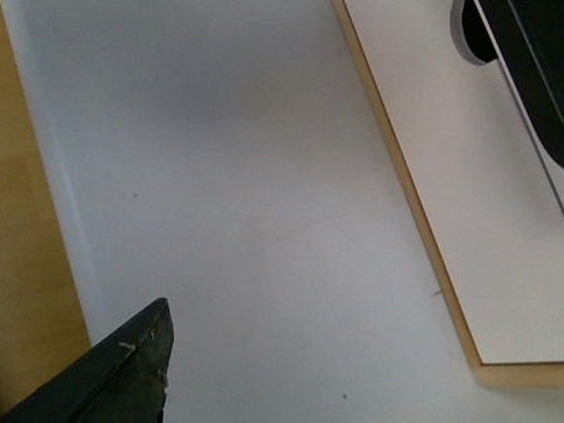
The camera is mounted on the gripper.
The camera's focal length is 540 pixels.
Give me the depth of the point at (295, 308).
1: 0.293 metres 2: 0.436 metres 3: 0.196 metres
1
Please estimate how far the point at (170, 267) lies from the point at (511, 250).
1: 0.108 metres 2: 0.168 metres
2
What's the distance to the point at (181, 114) from the camera position?
1: 0.308 metres 2: 0.211 metres 3: 0.449 metres
1
How far does the point at (511, 250) lie from the point of view of this shot?
1: 0.247 metres 2: 0.448 metres 3: 0.137 metres
1
